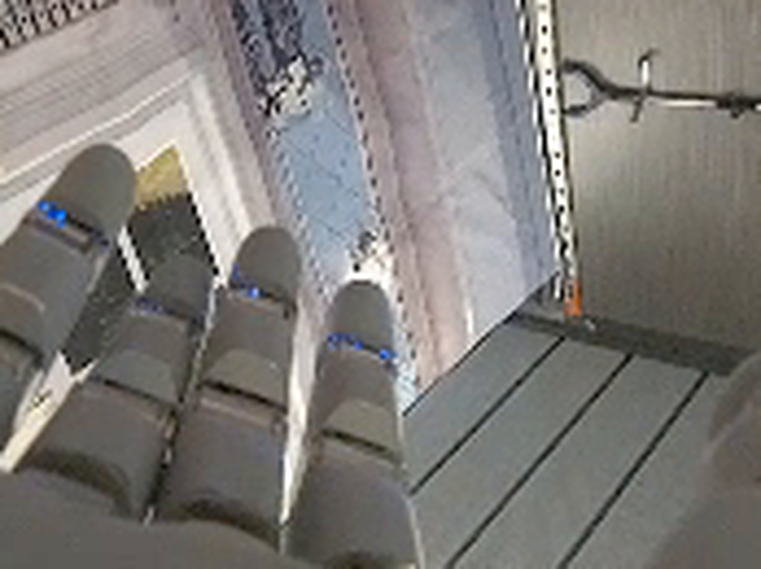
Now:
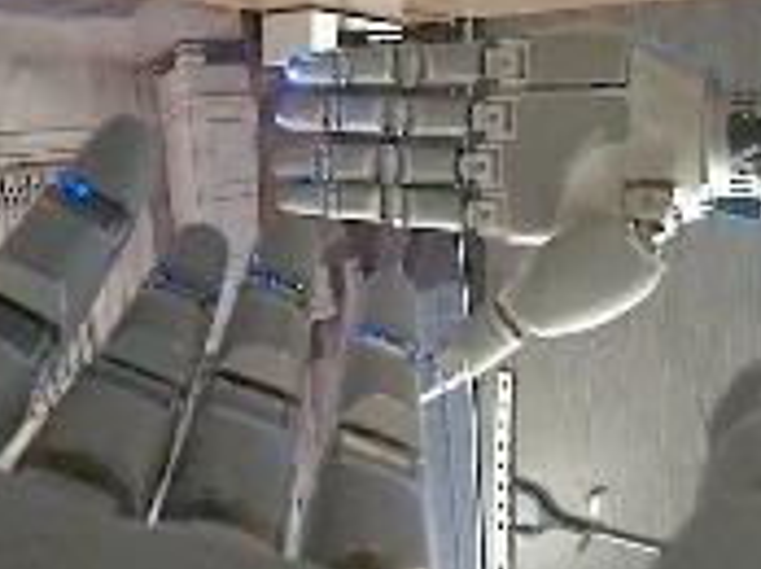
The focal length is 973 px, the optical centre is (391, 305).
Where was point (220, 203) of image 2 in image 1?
out of view
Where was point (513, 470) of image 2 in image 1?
[558, 48]
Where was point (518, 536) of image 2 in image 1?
[569, 117]
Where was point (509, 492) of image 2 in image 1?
[555, 75]
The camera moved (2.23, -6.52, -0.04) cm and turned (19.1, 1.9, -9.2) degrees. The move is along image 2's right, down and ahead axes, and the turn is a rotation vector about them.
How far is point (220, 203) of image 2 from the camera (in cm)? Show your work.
Match in image 1: out of view, so can't triangulate
Depth ≈ 85.7 cm
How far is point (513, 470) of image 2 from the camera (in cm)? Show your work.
Match in image 1: (558, 48)
Lens distortion: small, but non-square pixels can throw off triangulation
Depth ≈ 172.3 cm
